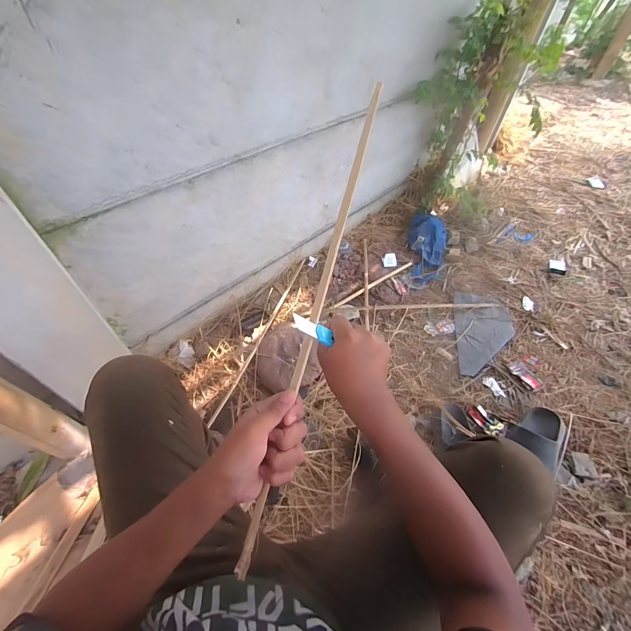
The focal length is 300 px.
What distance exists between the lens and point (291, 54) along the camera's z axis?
0.768 meters

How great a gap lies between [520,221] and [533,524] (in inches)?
62.12

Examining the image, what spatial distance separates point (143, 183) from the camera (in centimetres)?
69.7

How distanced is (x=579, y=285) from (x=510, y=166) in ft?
3.315

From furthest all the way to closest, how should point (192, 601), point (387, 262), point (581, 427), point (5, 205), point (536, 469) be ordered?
point (387, 262) > point (581, 427) > point (5, 205) > point (536, 469) > point (192, 601)

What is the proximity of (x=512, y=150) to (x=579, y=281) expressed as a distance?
3.837 ft

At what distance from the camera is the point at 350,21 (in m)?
0.823

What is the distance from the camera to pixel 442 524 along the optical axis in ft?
1.052

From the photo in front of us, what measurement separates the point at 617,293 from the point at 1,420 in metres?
1.951

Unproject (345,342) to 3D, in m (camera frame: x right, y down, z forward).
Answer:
(0.037, 0.033, 0.368)

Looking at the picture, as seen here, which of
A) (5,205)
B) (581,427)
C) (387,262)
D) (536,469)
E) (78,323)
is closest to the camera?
(536,469)

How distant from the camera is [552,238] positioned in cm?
145.0

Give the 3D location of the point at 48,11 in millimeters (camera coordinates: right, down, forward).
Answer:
(-409, -465, 464)

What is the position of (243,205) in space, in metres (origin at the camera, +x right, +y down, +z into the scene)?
(-0.223, -0.339, 0.937)

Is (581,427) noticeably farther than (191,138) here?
Yes

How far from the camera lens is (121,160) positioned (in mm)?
638

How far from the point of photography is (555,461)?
75.7 centimetres

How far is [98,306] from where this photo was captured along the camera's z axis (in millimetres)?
792

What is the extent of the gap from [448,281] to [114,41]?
123.1 centimetres

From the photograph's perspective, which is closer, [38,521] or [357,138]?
[38,521]

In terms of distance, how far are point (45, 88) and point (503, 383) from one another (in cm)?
129.1

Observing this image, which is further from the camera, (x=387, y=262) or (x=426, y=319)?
(x=387, y=262)

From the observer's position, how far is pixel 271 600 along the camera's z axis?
32.2 centimetres
